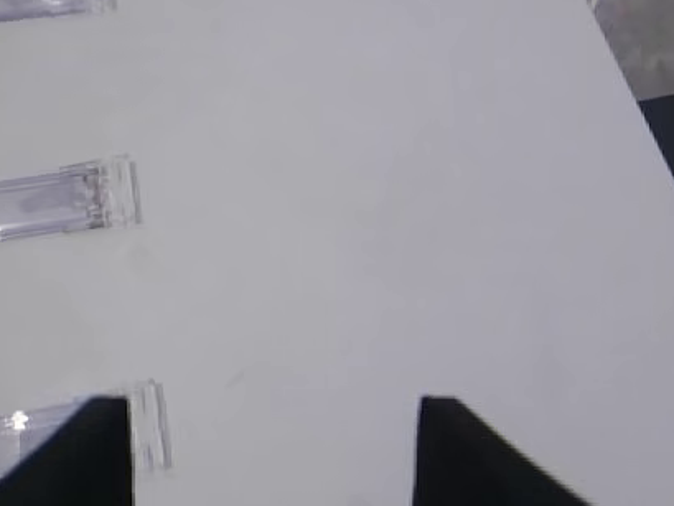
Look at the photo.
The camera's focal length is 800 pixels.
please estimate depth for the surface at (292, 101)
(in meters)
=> Approx. 0.439 meters
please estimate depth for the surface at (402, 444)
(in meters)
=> Approx. 0.348 meters
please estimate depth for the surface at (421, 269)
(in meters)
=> Approx. 0.392 meters
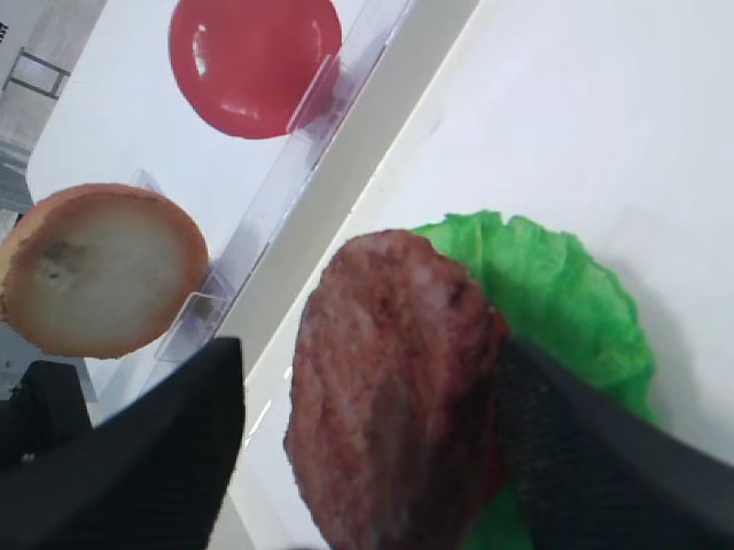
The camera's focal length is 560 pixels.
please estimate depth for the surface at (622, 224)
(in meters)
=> Approx. 0.173 meters
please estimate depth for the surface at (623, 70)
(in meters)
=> Approx. 0.186 meters
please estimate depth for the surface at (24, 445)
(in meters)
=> Approx. 0.388 meters
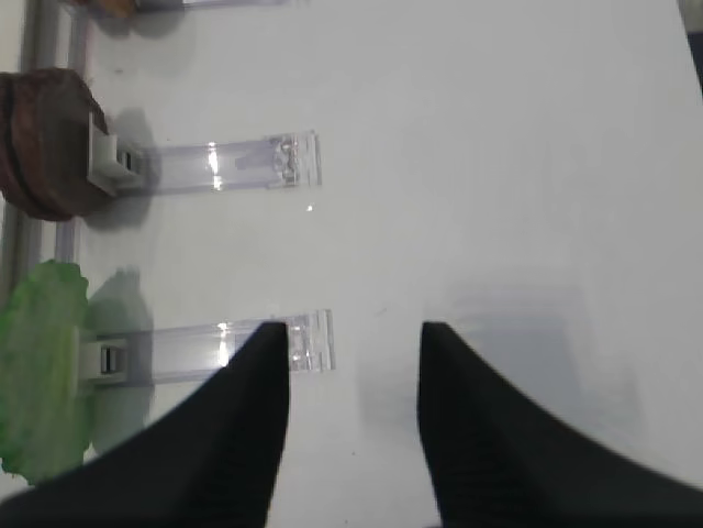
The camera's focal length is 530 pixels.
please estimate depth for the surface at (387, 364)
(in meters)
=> Approx. 0.338 meters
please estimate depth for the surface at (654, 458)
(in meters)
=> Approx. 0.323 meters
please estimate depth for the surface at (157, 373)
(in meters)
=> Approx. 0.339 meters
